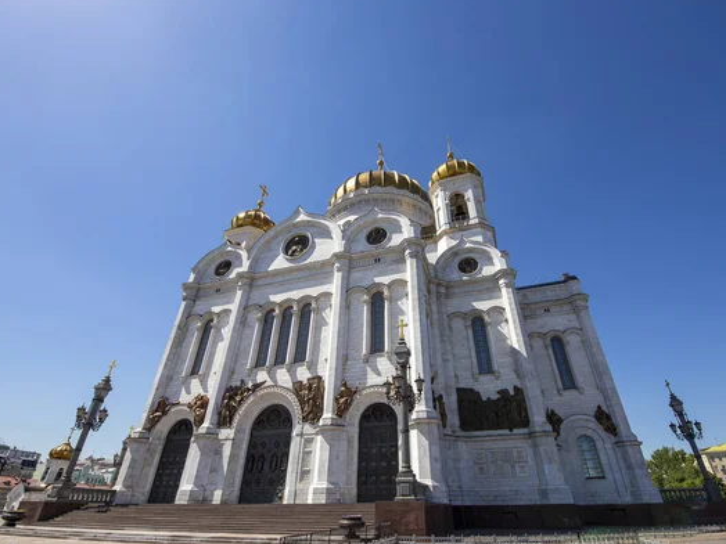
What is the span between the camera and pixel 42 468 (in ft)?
122

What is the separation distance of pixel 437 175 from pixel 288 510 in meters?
21.8

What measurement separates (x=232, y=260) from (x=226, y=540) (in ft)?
54.9

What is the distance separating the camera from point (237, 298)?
21662 millimetres

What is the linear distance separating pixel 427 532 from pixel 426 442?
139 inches

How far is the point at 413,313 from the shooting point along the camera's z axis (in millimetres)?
17383

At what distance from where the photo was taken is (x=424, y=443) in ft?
45.6

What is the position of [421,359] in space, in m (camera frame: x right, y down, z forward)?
(2.45, 3.61, 16.00)

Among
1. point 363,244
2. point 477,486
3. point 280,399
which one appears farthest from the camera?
point 363,244

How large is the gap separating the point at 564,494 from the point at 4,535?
18.4m

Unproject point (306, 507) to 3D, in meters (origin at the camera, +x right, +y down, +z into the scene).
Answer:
(-1.87, 7.94, 13.26)

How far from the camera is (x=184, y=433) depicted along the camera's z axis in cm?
1887

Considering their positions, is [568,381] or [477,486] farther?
[568,381]

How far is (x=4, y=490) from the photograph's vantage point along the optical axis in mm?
37535

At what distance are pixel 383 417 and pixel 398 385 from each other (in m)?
4.74

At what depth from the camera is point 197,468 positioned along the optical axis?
1659cm

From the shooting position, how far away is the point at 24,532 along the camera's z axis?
12.9m

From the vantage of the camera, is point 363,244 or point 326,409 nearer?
point 326,409

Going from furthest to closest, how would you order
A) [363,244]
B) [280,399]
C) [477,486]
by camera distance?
[363,244]
[280,399]
[477,486]

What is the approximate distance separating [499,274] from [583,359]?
18.9 ft

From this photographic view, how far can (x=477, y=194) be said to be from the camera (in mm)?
25767

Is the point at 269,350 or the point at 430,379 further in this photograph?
the point at 269,350

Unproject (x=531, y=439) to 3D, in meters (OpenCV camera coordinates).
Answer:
(6.65, 6.61, 15.09)
